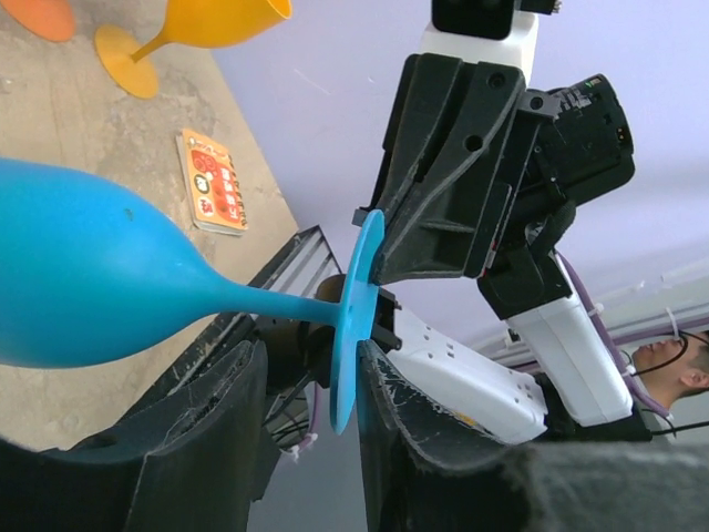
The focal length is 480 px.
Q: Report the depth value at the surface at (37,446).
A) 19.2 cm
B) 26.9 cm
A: B
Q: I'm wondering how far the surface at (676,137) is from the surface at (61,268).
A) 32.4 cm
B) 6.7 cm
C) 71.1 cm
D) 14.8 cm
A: C
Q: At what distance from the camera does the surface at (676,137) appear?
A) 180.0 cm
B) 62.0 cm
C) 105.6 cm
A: B
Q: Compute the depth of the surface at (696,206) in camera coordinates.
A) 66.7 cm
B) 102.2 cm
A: A
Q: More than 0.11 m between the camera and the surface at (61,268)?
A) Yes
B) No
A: A
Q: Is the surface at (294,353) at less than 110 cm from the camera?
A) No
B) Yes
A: B
